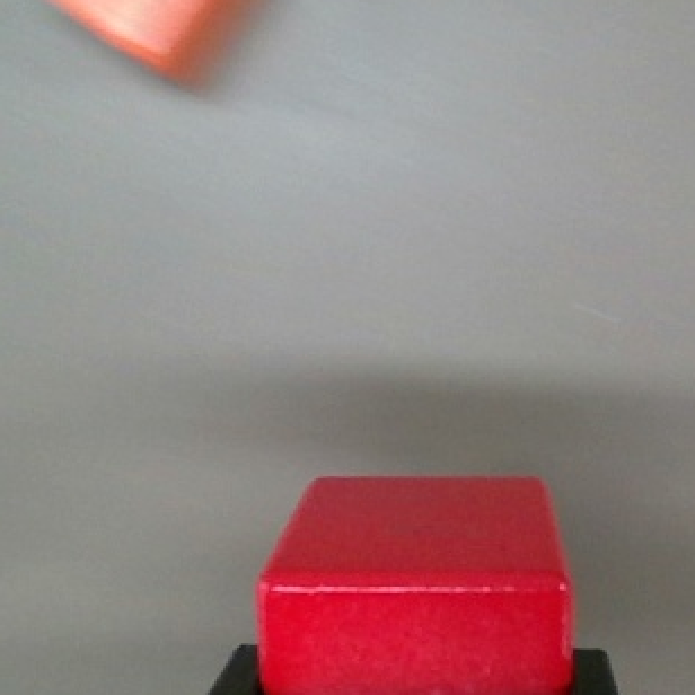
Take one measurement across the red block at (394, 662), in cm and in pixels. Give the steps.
True size ≈ 4.9 cm
Opposite edges: (262, 662), (572, 662)
Apparent size = 572 - 262 = 310 px
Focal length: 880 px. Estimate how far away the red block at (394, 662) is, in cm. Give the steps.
Depth = focal length × true size / apparent size = 880 × 4.9 / 310 = 13.9 cm
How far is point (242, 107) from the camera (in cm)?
31.9
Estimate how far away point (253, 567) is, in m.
0.347
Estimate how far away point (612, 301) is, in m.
0.344
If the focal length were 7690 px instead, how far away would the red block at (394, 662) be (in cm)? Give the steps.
Depth = focal length × true size / apparent size = 7690 × 4.9 / 310 = 121.6 cm
